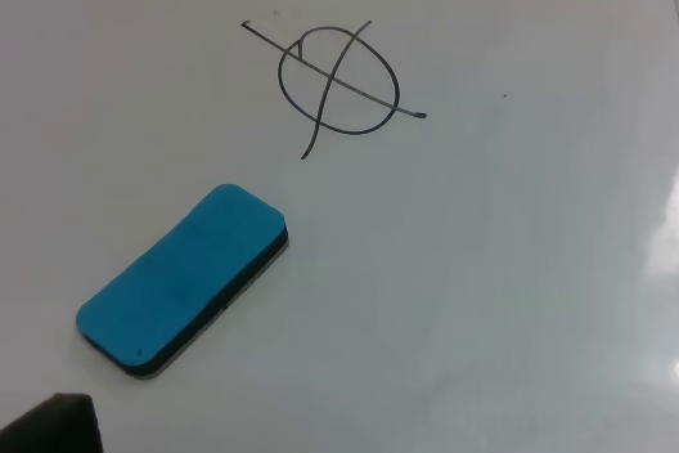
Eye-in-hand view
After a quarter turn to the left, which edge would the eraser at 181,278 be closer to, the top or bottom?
Bottom
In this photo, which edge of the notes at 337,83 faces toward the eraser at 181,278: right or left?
Left
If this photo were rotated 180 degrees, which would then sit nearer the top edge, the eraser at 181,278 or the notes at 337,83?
The eraser
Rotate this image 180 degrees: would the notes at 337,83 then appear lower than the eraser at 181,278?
Yes
